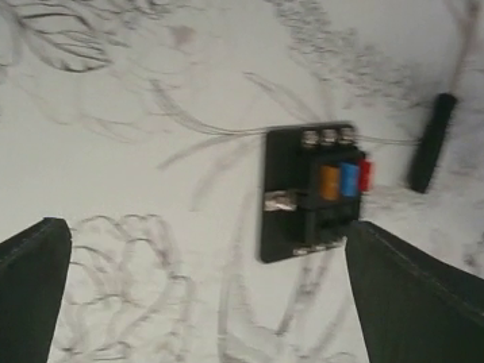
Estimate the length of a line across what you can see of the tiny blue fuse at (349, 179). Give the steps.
True size ≈ 2.1 cm
Edge pixels: (349, 163), (349, 197)
Size in pixels = 197 - 163 = 34 px
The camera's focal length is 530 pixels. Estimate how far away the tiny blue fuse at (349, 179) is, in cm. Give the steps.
Depth = focal length · true size / size in pixels = 530 · 2.1 / 34 = 32.7 cm
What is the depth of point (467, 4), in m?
0.376
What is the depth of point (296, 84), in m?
0.319
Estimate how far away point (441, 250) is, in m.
0.433
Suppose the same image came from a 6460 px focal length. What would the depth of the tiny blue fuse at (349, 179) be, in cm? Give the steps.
Depth = focal length · true size / size in pixels = 6460 · 2.1 / 34 = 399.0 cm
